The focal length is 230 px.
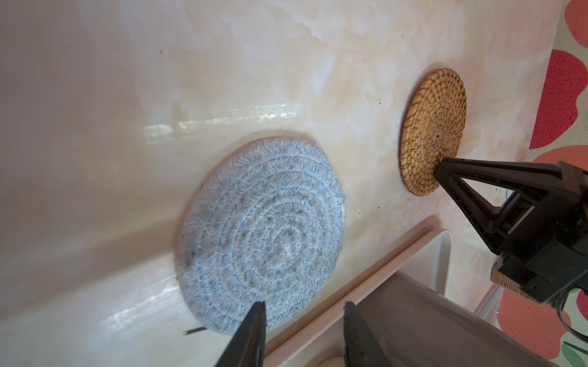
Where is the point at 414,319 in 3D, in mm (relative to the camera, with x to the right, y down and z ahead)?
(90, 94, 170)

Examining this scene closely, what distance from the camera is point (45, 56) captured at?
0.242 ft

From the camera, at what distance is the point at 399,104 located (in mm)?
176

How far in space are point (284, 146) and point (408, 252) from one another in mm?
170

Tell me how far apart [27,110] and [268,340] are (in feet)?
0.52

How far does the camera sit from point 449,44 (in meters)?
0.20

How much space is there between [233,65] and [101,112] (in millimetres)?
51

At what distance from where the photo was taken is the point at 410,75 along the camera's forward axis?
0.17m

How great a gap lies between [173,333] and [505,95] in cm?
43.1

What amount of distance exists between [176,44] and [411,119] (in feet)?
0.54

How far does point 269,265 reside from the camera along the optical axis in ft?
0.46

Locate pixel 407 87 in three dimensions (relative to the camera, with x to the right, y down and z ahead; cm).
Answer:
(8.9, -7.0, 17.7)

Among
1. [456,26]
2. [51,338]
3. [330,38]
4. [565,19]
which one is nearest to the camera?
[51,338]

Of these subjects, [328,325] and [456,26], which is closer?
[328,325]

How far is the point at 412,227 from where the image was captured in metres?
0.23

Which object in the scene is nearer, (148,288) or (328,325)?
(148,288)

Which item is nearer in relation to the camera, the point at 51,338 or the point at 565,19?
the point at 51,338

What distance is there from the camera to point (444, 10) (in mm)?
182

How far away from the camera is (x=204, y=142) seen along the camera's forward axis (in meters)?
0.10

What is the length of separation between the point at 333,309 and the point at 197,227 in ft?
0.39

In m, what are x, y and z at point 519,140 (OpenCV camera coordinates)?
(0.389, -0.070, 0.384)

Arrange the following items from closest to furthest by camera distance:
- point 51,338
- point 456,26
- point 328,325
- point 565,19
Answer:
point 51,338
point 328,325
point 456,26
point 565,19

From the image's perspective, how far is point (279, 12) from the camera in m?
0.11
